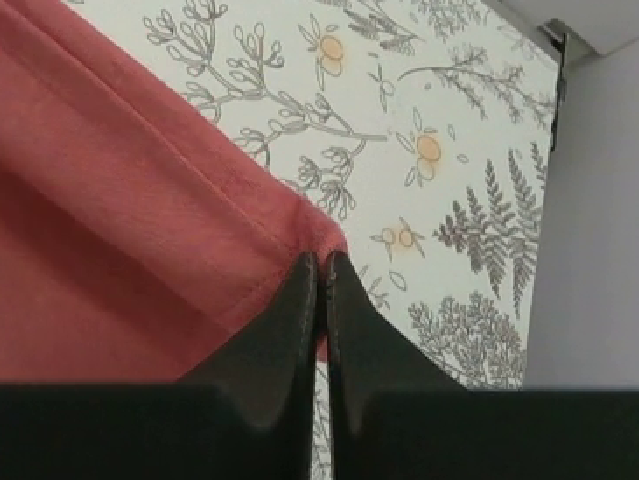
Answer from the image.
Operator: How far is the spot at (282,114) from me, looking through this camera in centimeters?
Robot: ~24.4 centimetres.
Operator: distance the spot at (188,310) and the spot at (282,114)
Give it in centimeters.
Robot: ~9.1 centimetres.
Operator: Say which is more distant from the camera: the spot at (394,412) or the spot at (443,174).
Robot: The spot at (443,174).
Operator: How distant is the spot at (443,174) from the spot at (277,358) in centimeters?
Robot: ~20.7 centimetres.
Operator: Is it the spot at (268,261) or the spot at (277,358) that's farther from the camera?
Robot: The spot at (268,261).
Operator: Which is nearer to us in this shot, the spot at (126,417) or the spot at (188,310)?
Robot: The spot at (126,417).
